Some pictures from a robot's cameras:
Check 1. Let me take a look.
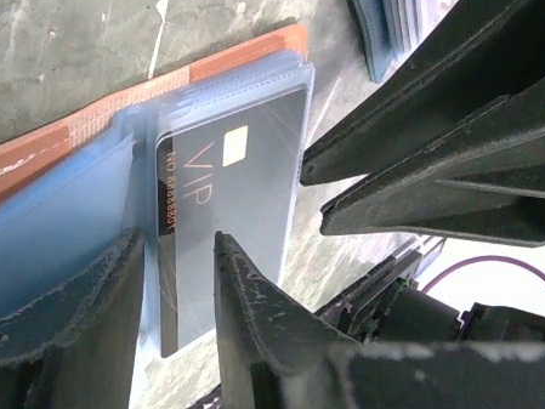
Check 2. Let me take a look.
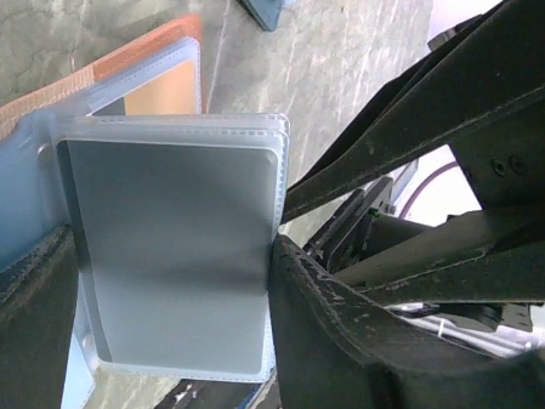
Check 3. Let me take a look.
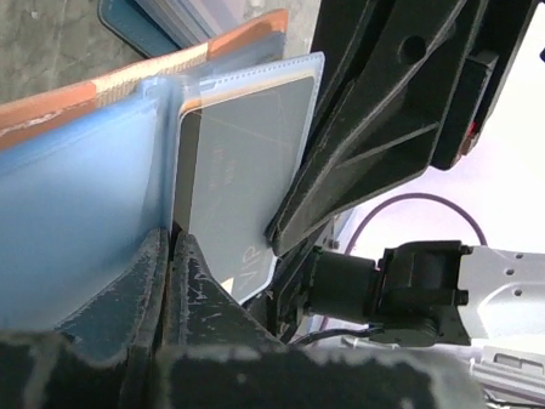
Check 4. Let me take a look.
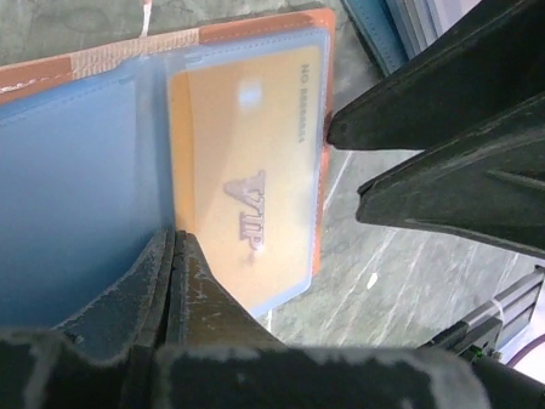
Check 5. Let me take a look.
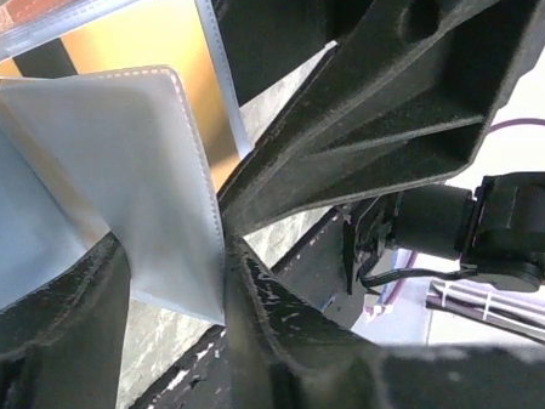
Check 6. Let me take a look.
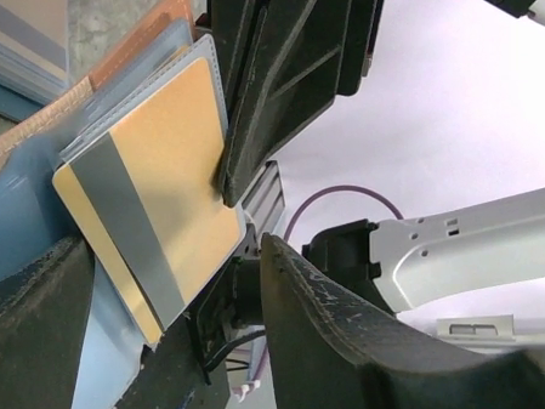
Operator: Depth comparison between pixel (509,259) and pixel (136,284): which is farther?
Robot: pixel (509,259)
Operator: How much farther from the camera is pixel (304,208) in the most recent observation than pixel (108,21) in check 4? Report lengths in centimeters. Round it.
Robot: 67
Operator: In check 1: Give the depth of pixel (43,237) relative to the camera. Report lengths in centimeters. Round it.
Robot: 11
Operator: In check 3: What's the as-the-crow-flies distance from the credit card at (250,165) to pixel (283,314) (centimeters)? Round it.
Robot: 33
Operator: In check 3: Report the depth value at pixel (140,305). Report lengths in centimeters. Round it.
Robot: 9
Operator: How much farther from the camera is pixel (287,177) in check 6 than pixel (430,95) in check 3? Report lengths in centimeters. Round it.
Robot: 58
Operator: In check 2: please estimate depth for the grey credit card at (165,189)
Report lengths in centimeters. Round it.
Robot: 13
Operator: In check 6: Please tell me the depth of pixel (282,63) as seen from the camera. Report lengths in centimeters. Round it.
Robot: 19
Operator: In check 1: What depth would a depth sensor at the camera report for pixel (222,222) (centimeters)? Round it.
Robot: 16
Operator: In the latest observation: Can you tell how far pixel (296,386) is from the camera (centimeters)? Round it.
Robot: 9
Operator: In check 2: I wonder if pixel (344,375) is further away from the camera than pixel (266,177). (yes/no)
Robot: no
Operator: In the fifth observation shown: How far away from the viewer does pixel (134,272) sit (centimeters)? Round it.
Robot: 15
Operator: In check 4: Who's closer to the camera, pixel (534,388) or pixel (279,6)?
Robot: pixel (279,6)
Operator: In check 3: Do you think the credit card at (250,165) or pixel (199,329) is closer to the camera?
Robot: pixel (199,329)
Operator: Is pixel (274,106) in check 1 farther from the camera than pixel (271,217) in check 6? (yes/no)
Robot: no
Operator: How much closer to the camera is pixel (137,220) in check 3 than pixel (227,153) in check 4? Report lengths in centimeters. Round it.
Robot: 2
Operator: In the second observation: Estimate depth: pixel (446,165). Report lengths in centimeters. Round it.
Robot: 74
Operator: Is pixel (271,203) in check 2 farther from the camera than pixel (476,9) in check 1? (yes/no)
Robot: no
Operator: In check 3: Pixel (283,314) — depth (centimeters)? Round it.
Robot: 47
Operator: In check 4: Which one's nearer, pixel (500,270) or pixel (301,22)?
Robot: pixel (301,22)
